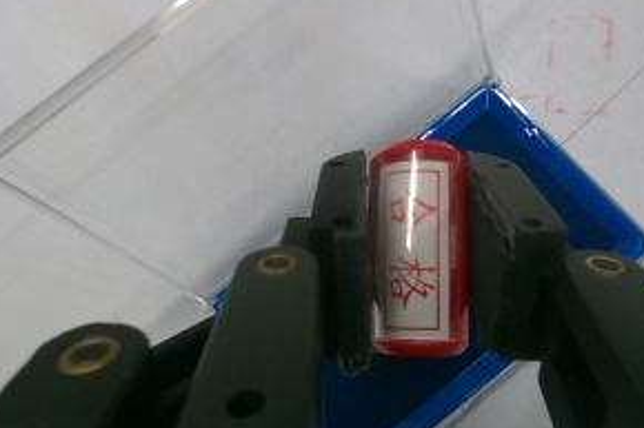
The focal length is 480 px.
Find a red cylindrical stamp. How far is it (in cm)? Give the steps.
Position in the image: (416, 169)
Opposite edges: (416, 140), (420, 355)
Apparent span = sqrt((420 - 416)^2 + (355 - 140)^2) = 215 px
True span: about 4.7 cm
Distance from the camera = focal length * true span / apparent span = 480 * 4.7 / 215 = 10.5 cm
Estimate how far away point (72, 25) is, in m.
0.230
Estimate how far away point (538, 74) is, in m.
0.193
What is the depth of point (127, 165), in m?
0.209
